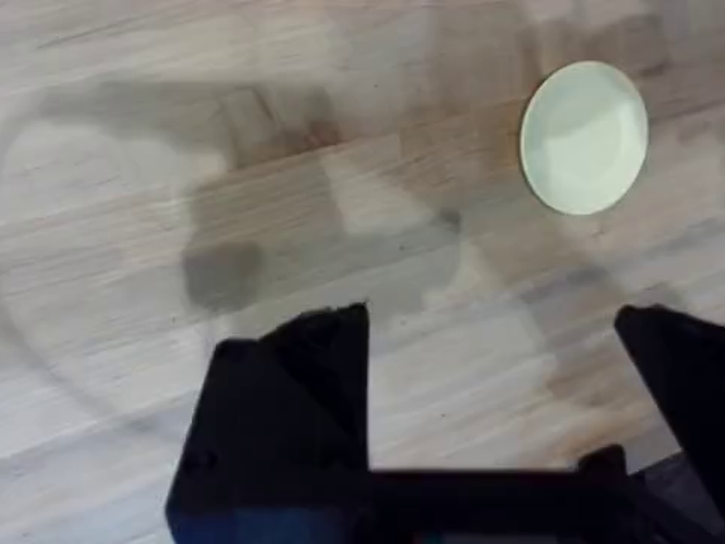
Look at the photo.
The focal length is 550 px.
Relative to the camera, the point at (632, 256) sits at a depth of 18 inches.
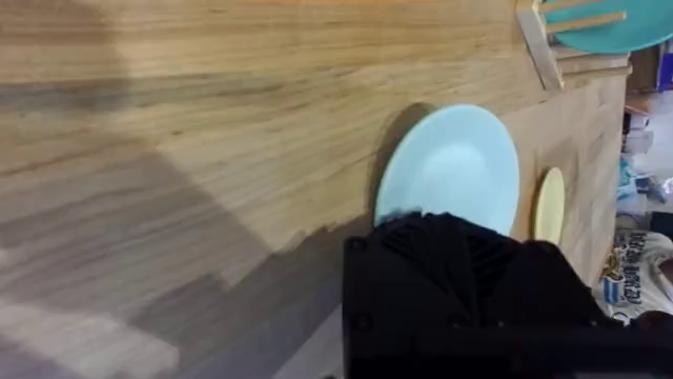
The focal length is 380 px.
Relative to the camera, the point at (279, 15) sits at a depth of 6 inches.
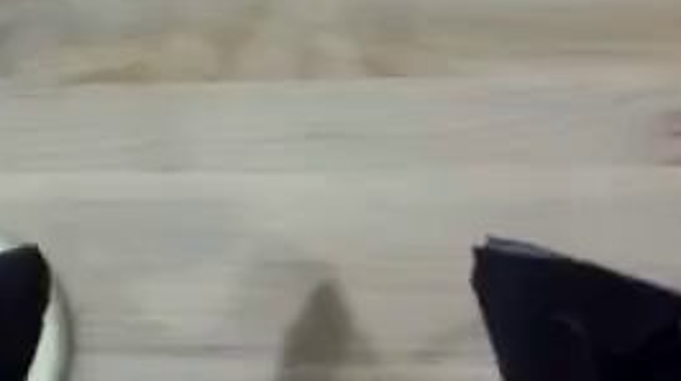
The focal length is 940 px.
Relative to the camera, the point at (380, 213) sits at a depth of 17 inches.
